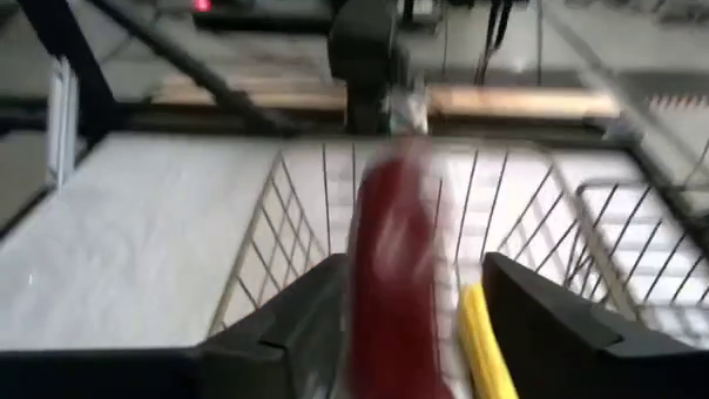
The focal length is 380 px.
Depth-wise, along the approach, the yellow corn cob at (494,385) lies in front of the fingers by 4.3 in.
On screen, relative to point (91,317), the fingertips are higher.
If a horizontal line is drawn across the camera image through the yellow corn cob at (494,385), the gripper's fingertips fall above it.
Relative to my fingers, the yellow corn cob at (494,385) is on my right.
